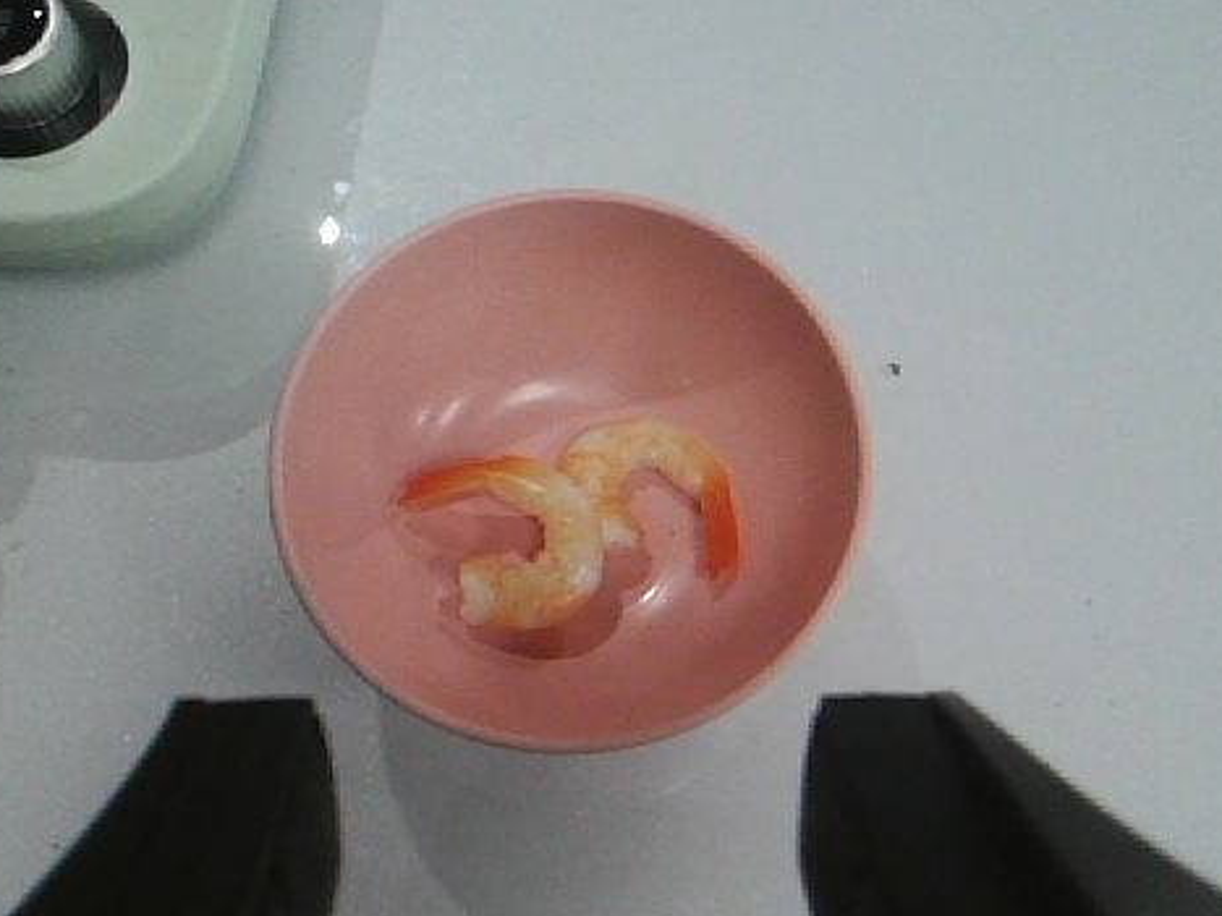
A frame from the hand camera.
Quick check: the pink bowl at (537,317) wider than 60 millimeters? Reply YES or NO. YES
